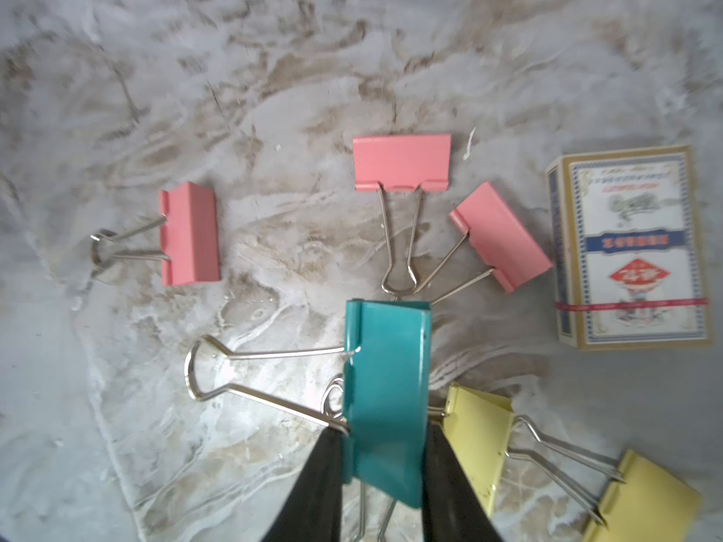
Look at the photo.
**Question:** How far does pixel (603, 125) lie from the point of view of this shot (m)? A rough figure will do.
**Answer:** 0.16

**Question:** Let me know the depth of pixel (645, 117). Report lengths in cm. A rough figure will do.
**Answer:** 15

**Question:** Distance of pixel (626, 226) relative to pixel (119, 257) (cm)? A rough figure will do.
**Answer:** 28

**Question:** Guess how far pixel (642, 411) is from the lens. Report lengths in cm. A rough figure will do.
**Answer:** 15

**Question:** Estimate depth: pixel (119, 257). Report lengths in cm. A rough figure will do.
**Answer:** 19

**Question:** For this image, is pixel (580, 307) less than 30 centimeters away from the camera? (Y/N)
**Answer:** Y

